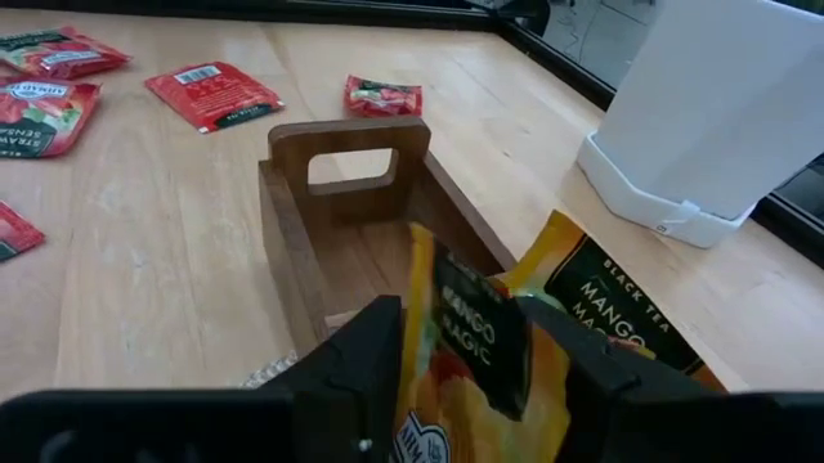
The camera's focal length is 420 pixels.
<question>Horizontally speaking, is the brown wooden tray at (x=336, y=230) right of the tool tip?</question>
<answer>no</answer>
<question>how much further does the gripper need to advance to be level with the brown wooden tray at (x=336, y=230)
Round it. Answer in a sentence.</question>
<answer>The forward distance from the fingertips along the approach axis to the brown wooden tray at (x=336, y=230) is 4 in.</answer>
